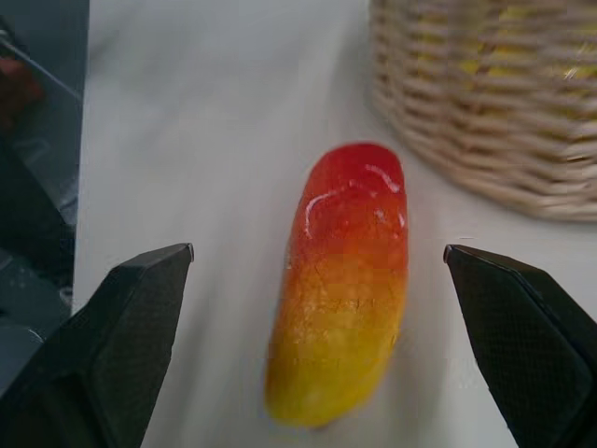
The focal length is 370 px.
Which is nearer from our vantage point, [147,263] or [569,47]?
[147,263]

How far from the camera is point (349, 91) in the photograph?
24.1 centimetres

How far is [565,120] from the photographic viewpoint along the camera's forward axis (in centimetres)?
13.4

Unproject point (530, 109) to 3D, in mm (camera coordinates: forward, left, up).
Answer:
(138, -90, 43)

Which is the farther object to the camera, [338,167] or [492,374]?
[338,167]

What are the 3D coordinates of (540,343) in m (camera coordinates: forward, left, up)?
(0.065, -0.044, -0.021)

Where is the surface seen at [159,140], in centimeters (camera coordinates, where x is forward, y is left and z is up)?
(24.8, 9.0, 5.6)

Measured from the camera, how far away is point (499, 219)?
0.165 m

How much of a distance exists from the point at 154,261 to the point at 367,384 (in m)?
0.079

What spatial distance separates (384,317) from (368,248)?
2.3cm

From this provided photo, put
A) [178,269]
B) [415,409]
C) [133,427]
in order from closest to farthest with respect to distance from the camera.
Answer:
[133,427] → [178,269] → [415,409]

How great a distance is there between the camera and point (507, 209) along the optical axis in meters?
0.167

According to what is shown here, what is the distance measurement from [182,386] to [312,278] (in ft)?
0.246

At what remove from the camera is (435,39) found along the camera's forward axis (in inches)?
5.88

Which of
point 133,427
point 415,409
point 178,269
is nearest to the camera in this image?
point 133,427

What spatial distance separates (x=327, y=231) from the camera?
0.132 metres

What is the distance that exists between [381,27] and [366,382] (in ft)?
0.514

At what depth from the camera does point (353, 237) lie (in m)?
0.128

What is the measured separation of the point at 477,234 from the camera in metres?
0.163

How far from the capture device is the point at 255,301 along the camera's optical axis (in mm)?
166

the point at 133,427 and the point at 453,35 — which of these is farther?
the point at 453,35

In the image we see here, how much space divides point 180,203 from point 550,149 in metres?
0.181

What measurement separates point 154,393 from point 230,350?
0.265 ft
